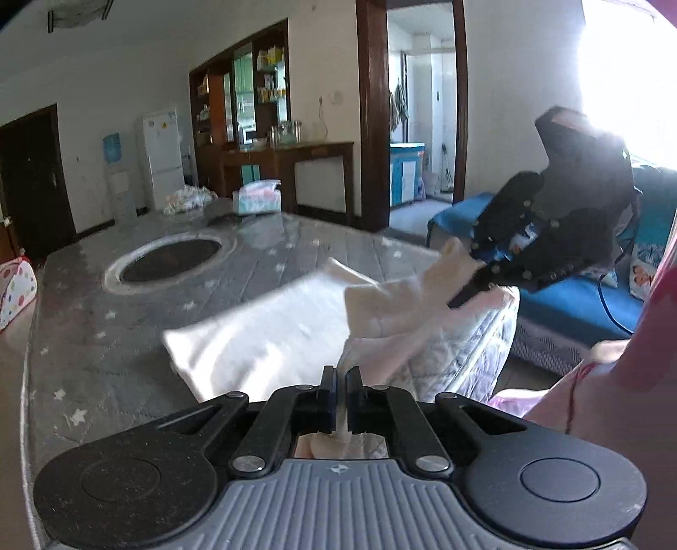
the spot at (110,316) vs the spot at (203,58) nearer	the spot at (110,316)
estimated 3D distance, the spot at (326,164) to the spot at (203,58)	281 cm
camera proximity the spot at (408,167) vs the spot at (469,176)	the spot at (469,176)
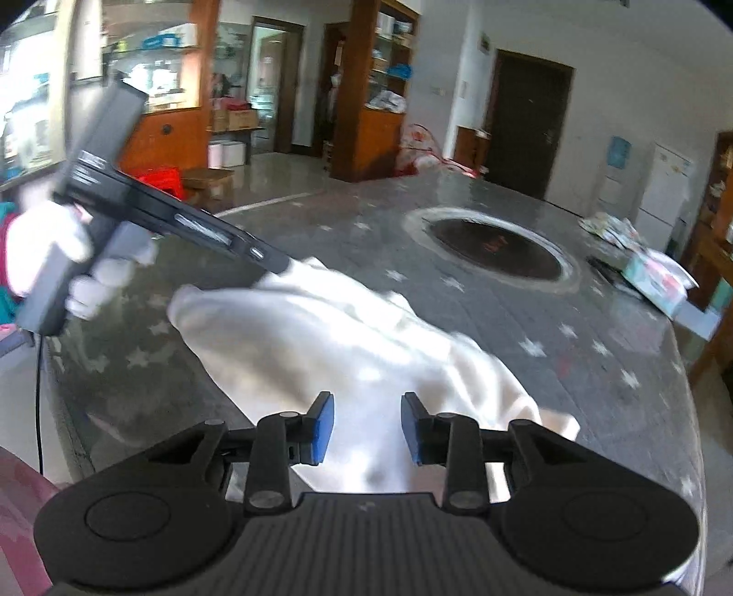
the spot at (412,161) vs the spot at (489,397) nearer	the spot at (489,397)
estimated 3D distance, the spot at (412,161) to the spot at (148,153)	270 cm
camera proximity the spot at (539,207) vs the spot at (247,561)	the spot at (247,561)
